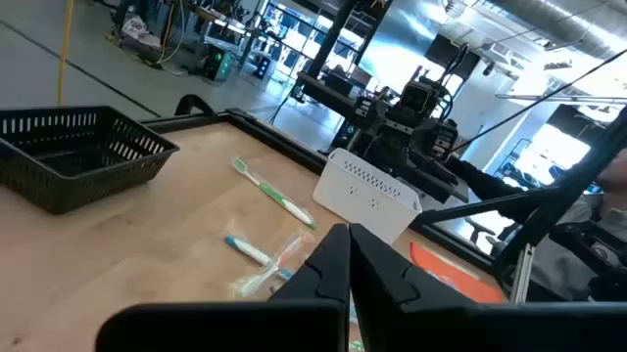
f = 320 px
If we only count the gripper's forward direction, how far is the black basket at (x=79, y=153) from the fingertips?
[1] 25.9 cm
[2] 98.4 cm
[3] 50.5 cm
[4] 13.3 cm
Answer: [1]
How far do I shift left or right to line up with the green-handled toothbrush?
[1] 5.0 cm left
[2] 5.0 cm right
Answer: [1]
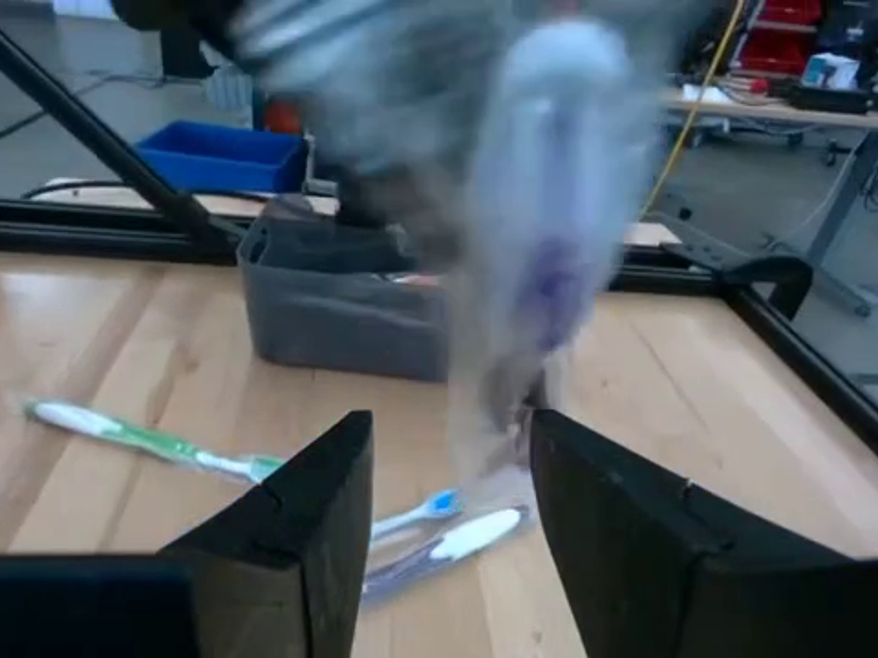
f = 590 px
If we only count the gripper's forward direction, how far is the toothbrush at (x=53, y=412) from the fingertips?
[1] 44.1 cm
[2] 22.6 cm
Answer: [2]
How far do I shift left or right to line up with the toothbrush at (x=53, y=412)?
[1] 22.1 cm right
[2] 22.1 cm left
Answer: [2]
